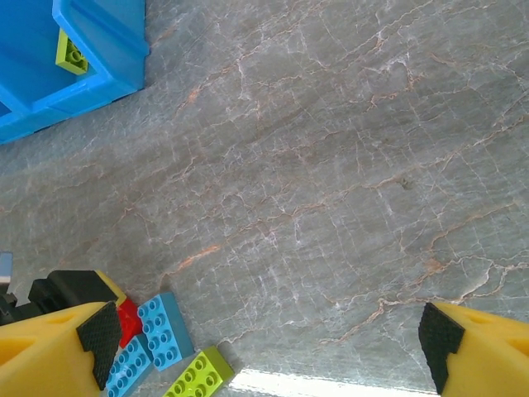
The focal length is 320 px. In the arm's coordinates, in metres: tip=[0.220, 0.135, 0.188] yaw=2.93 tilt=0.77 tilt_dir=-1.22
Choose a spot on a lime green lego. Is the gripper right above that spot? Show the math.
Lime green lego: pixel (208, 371)
Where the gripper would land: (373, 277)
Error right in the picture: about -0.138 m
Error up in the picture: about -0.082 m
Picture right, in the arm's axes = (cos(yaw), sin(yaw)) = (cos(2.93), sin(2.93)) = (-0.978, 0.210)
Picture up, in the arm's axes = (-sin(yaw), cos(yaw)) = (-0.210, -0.978)
Move = error right * picture right + error up * picture up = -0.138 * (-0.978, 0.210) + (-0.082) * (-0.210, -0.978) = (0.152, 0.051) m
Target = tip + move = (0.220, 0.135) + (0.152, 0.051) = (0.372, 0.186) m
Distance to move = sqrt(0.152^2 + 0.051^2) = 0.160 m
Lined up (within 0.02 m)? 0.160 >= 0.02, so no
